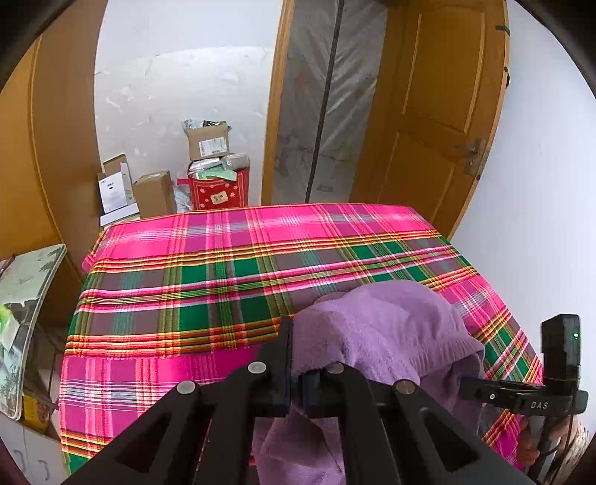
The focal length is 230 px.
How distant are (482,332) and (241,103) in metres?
1.27

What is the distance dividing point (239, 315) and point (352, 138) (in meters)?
1.72

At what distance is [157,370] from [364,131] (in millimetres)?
1889

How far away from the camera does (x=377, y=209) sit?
533 millimetres

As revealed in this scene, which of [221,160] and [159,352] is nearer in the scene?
[159,352]

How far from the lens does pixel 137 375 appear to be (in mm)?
182

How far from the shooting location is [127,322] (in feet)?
0.74

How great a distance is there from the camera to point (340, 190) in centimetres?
185.5

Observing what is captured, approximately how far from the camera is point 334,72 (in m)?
1.15

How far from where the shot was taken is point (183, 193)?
1.04 metres

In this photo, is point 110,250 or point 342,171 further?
point 342,171

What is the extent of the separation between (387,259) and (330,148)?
1453 mm

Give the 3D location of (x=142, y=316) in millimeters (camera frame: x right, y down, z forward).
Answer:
(-193, 70, 237)

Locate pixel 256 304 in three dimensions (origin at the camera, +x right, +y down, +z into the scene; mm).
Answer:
(-49, 54, 283)

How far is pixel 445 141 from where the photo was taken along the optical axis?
0.84 meters

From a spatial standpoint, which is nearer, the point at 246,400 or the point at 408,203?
the point at 246,400

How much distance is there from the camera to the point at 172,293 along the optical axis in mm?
273

